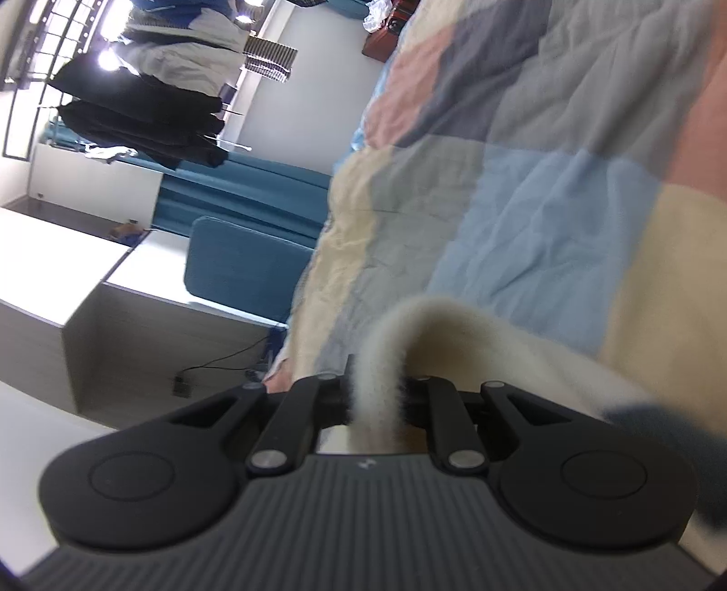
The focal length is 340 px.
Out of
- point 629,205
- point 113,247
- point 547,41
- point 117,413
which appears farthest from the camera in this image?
point 113,247

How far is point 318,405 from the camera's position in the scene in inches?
3.46

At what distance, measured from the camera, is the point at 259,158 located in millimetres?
1896

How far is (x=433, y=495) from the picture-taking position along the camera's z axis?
0.048 m

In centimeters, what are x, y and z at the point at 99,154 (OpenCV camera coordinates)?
(-139.3, -65.9, 124.3)

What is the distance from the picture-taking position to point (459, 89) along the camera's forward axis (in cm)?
26.1

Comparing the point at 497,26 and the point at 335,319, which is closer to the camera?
the point at 497,26

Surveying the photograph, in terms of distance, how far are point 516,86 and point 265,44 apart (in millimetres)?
1450

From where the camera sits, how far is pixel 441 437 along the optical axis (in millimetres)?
66

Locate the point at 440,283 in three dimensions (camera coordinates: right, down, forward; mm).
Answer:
(56, 1, 258)

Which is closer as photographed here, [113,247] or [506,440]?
[506,440]

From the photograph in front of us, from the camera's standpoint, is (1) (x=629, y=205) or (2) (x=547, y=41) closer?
(1) (x=629, y=205)

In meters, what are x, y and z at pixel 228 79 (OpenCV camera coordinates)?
(-0.611, -0.885, 1.193)

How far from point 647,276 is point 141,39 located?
1.810 m

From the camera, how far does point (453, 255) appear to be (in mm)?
248

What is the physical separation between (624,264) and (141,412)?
162.1cm

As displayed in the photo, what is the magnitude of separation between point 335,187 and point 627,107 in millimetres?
455

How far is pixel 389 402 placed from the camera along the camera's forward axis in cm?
9.3

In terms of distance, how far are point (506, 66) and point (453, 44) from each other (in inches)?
4.88

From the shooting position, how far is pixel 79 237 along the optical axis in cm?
127.2

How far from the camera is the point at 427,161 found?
28.8 centimetres

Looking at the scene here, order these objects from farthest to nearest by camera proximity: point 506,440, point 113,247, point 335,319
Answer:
point 113,247 → point 335,319 → point 506,440

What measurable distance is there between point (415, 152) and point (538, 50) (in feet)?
0.501
